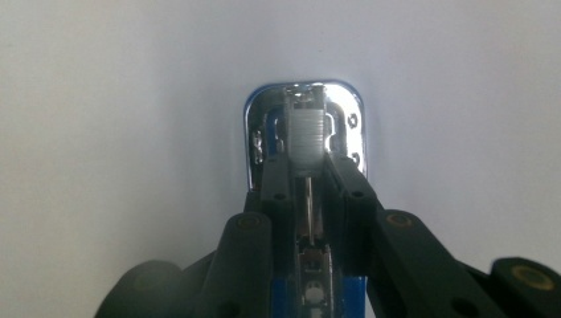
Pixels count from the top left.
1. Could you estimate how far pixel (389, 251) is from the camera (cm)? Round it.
Estimated at 6 cm.
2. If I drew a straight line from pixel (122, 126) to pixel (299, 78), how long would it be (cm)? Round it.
Close to 9 cm.
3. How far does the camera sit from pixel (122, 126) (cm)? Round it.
Pixel (122, 126) sits about 15 cm away.
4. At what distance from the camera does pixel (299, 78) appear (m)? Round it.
I'd estimate 0.14 m.
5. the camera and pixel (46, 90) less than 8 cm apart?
No.
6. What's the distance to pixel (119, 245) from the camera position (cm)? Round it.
Estimated at 15 cm.
